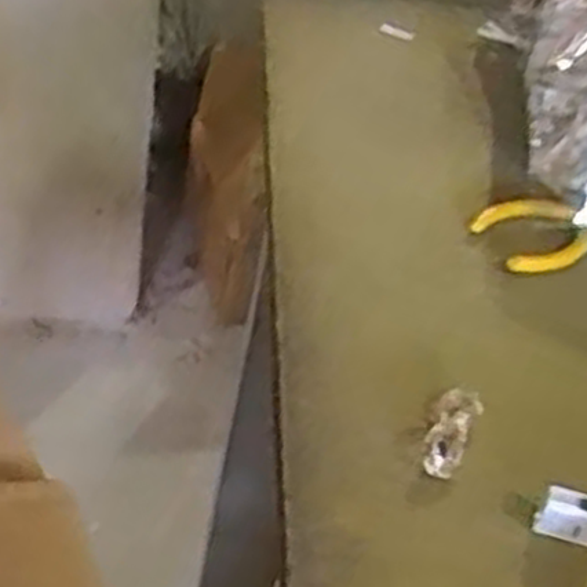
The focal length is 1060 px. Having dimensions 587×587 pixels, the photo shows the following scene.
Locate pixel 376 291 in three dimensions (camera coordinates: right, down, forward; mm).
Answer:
(41, 0, 535)

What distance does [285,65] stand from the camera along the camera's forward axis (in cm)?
67.6

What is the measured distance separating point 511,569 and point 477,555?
1.4 cm

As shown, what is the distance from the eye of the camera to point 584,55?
0.599 metres

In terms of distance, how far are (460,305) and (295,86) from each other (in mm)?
192

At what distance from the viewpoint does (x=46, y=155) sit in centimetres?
122.9

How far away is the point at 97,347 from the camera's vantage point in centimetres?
145.5

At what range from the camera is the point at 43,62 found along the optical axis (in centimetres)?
115.4

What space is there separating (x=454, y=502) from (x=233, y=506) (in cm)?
52.6

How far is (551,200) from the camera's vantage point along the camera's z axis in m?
0.579

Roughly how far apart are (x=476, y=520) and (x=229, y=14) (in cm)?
105.5

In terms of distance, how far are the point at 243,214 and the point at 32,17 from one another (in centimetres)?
35.5

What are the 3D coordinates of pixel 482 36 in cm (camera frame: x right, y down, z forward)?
(12.2, -16.4, 73.7)

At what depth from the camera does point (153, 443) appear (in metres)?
1.368

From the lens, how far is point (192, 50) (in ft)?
4.836

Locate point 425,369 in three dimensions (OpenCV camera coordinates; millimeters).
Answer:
(61, 37, 504)

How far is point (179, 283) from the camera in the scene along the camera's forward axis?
5.076ft

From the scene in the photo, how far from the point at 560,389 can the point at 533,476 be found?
2.35 inches
